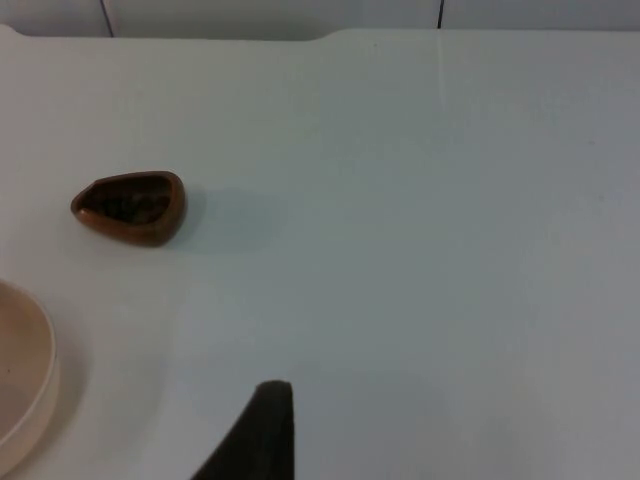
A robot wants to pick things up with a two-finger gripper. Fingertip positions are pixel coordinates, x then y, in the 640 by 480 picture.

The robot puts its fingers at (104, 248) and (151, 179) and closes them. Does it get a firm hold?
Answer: Yes

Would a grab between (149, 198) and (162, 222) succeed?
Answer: No

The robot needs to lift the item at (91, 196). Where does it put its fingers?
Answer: [[126, 254], [185, 185]]

